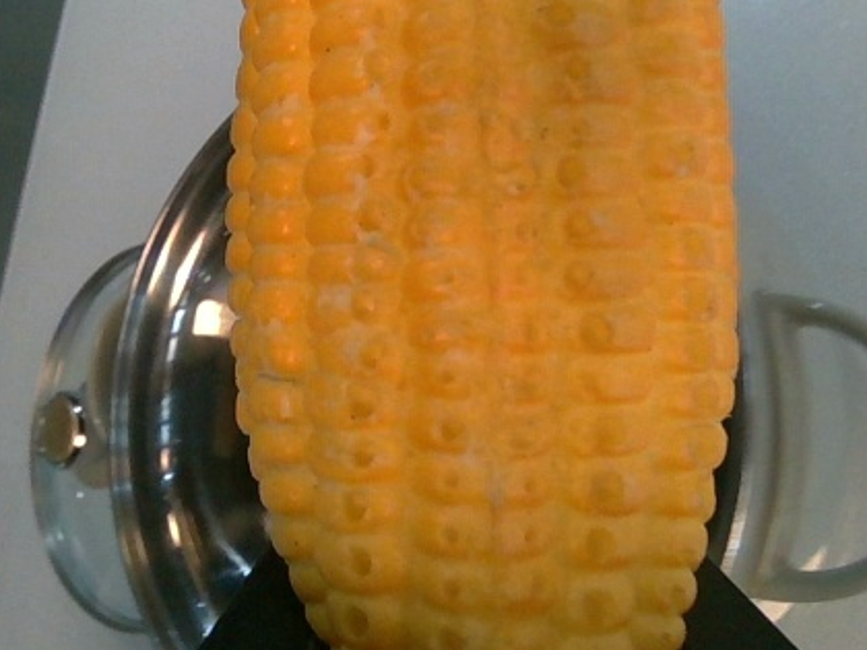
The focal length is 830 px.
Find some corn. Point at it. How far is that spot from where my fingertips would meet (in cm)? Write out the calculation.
Where the fingertips would meet: at (465, 468), depth ≈ 10.0 cm
Corn: at (479, 217), depth ≈ 6.5 cm
Ahead = object depth - fingertip depth = 6.5 - 10.0 = -3.5 cm
Right of the fingertips ≈ -0.2 cm
Down from the fingertips ≈ -2.8 cm
Straight-line distance = sqrt(ahead^2 + right^2 + down^2) = sqrt((-3.5)^2 + (-0.2)^2 + (-2.8)^2) = 4.5 cm
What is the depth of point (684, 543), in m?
0.067
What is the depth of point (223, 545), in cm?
32.1
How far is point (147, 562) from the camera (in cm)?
31.6
